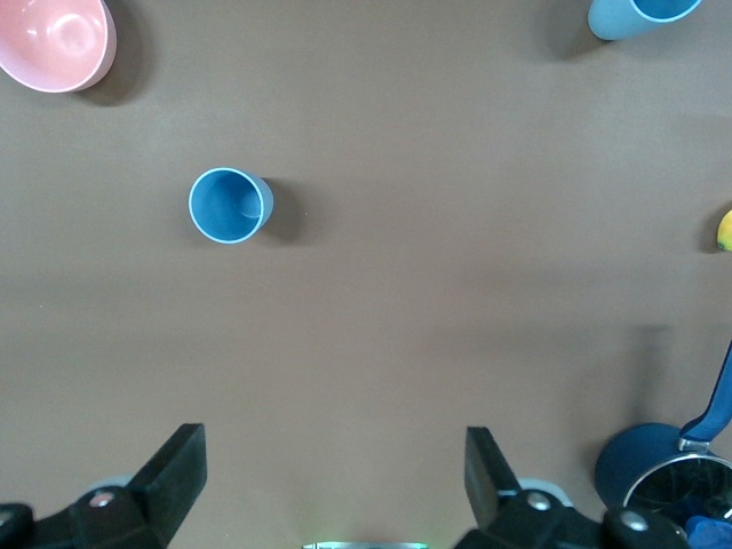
In three-dimensional space, how far apart are the point at [130, 416] and the point at [345, 207], in centimeters? Digits only.
Answer:
44.0
In three-dimensional space, how far apart are the point at [208, 106] and the point at [530, 509], in centimeters? Digits only.
Answer:
55.9
In three-dimensional space, how far apart are the point at [256, 291] and the point at [60, 458], in centimeters? Digits only.
Answer:
41.0
Would you say the point at [530, 509] or the point at [208, 106] is farther from the camera?
Answer:
point at [208, 106]
Range to the point at [130, 416], in centimeters? Digits only.
Answer:
64.2
What's the distance to the point at [256, 291] from the camera position, in centimeters? Digits only.
Answer:
59.4
